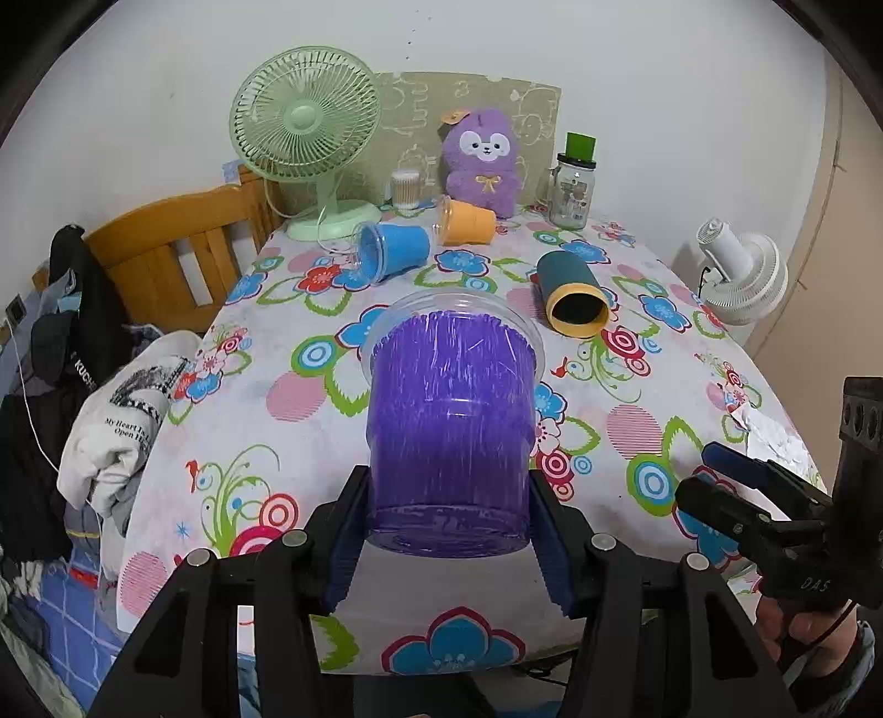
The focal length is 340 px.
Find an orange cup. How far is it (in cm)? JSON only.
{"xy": [467, 220], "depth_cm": 43.5}
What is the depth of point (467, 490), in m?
0.089
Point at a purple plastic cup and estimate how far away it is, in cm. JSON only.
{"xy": [450, 426], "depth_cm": 9.5}
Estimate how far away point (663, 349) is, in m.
0.330
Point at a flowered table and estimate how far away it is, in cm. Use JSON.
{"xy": [309, 420], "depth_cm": 25.7}
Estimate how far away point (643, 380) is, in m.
0.296
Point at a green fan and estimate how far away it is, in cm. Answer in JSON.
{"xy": [307, 132], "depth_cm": 33.0}
